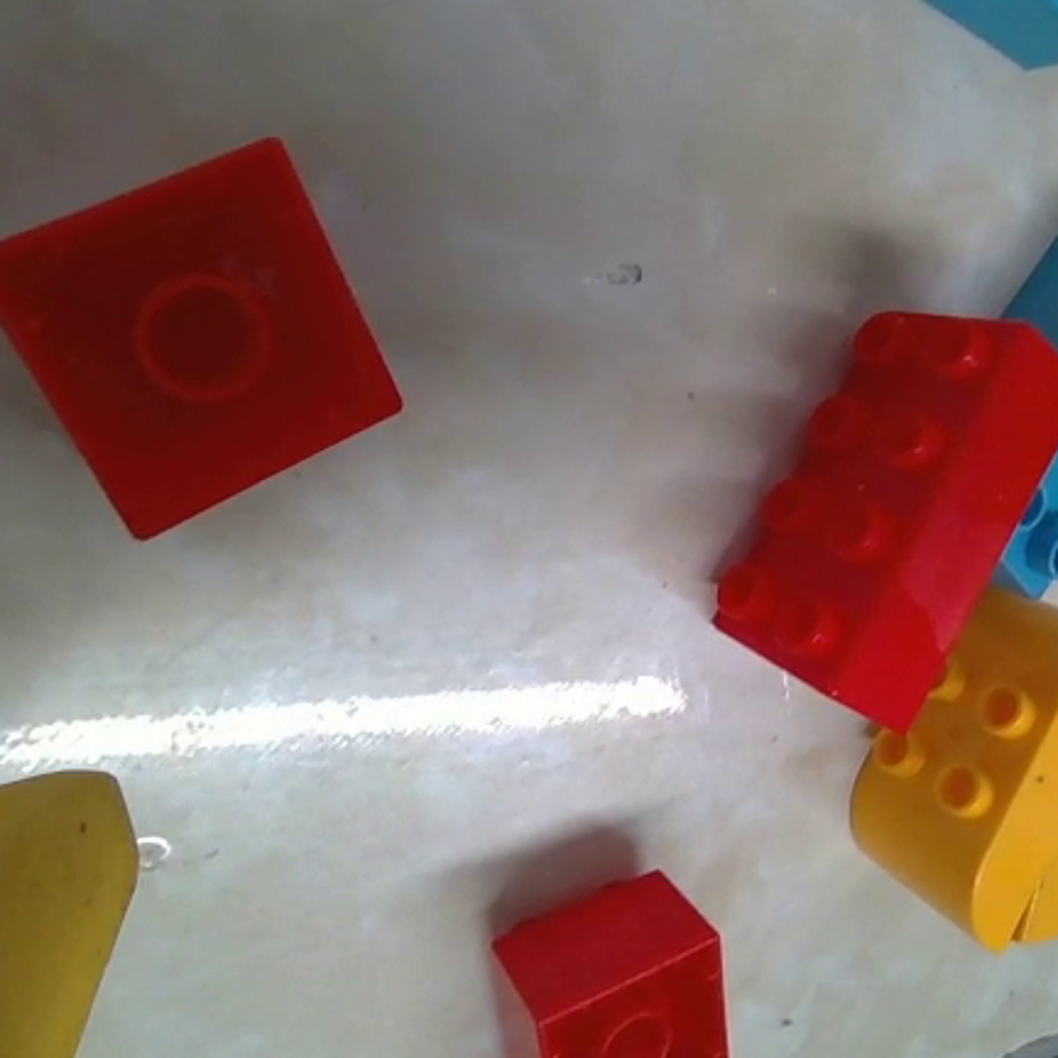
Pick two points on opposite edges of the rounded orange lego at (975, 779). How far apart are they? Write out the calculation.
True span ≈ 6.0 cm
Edge pixels: (920, 895), (1057, 607)
Span in the image = √((1057 - 920)² + (895 - 607)²) = 319 px
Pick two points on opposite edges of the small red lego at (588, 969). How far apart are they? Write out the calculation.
True span ≈ 3.4 cm
Edge pixels: (504, 975), (722, 962)
Span in the image = √((722 - 504)² + (975 - 962)²) = 218 px
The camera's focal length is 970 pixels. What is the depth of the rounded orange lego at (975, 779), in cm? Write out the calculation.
Distance = focal length · true span / span in the image = 970 · 6.0 / 319 = 18.2 cm
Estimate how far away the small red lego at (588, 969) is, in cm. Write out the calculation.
Distance = focal length · true span / span in the image = 970 · 3.4 / 218 = 15.1 cm
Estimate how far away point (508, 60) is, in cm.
13.0
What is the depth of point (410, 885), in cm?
15.0
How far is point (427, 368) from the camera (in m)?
0.13
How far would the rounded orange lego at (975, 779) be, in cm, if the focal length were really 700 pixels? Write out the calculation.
Distance = focal length · true span / span in the image = 700 · 6.0 / 319 = 13.2 cm
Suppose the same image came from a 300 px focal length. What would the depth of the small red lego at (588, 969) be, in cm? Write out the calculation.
Distance = focal length · true span / span in the image = 300 · 3.4 / 218 = 4.7 cm
